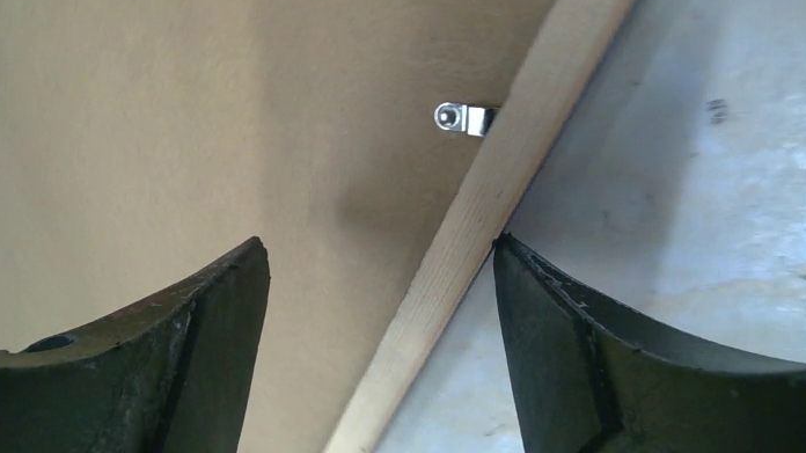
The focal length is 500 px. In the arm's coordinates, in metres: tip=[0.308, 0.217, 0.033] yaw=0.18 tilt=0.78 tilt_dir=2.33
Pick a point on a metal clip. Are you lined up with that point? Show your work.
Metal clip: at (460, 117)
Spot straight below the gripper: (405, 230)
Error right in the picture ~ 0.018 m
Error up in the picture ~ 0.038 m
Picture right, in the arm's axes = (cos(yaw), sin(yaw)) = (cos(0.18), sin(0.18)) = (0.984, 0.179)
Picture up, in the arm's axes = (-sin(yaw), cos(yaw)) = (-0.179, 0.984)
Move = error right * picture right + error up * picture up = 0.018 * (0.984, 0.179) + 0.038 * (-0.179, 0.984) = (0.011, 0.041) m
New position = tip + move = (0.308, 0.217) + (0.011, 0.041) = (0.319, 0.258) m
Length of the move = sqrt(0.011**2 + 0.041**2) = 0.042 m
Lined up (within 0.02 m)? 0.042 >= 0.02, so no
